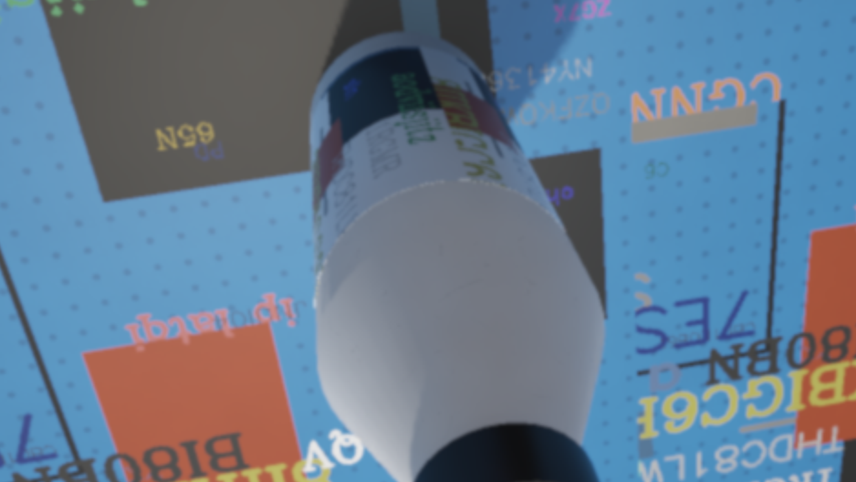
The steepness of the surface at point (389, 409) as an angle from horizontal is 67 degrees.
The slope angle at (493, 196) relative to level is 90 degrees.
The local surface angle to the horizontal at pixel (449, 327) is 68 degrees.
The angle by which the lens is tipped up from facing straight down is 28 degrees.
